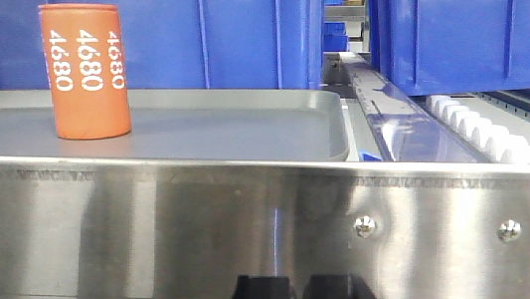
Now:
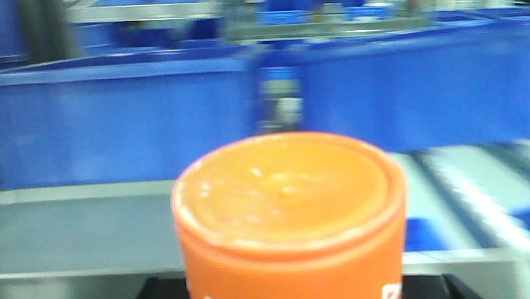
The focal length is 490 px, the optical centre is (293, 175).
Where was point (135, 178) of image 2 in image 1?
[150, 84]
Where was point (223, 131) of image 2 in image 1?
[276, 14]
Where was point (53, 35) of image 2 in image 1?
out of view
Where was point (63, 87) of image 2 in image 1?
out of view
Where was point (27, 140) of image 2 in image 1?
[4, 19]
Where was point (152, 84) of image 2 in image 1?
out of view
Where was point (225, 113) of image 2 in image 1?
out of view
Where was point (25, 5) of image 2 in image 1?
out of view
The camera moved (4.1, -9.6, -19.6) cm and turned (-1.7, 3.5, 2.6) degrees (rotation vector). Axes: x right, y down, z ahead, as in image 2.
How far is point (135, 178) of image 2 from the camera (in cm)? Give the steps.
Same point in image 1: (150, 84)
Lens distortion: small
Without the rotation = (150, 84) rotated by (1.7, -3.5, -2.6) degrees = (111, 74)
Disparity in y = 74 - 178 = -104 px
Pixels from centre = 74 - 175 = -101 px
Depth = (focal length × move down - pixels from centre × move ahead) / disparity = (490 × (-9.6) - (-101) × (-19.6)) / (-104) = (-4704 - 1979.6) / (-104) = -6683.6 / (-104) = 64.3 cm
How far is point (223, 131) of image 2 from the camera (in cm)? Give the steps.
Same point in image 1: (276, 14)
Lens distortion: small
Without the rotation = (276, 14) rotated by (1.7, -3.5, -2.6) degrees = (238, -1)
Disparity in y = -1 - 131 = -132 px
Pixels from centre = -1 - 175 = -176 px
Depth = (focal length × move down - pixels from centre × move ahead) / disparity = (490 × (-9.6) - (-176) × (-19.6)) / (-132) = (-4704 - 3449.6) / (-132) = -8153.6 / (-132) = 61.8 cm
